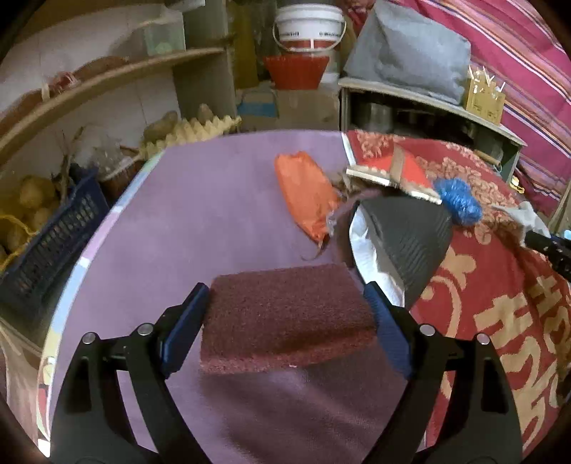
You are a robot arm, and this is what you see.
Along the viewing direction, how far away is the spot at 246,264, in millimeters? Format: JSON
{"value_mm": 186}
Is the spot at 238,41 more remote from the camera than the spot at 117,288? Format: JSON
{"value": true}
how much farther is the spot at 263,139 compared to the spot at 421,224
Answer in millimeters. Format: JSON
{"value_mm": 225}
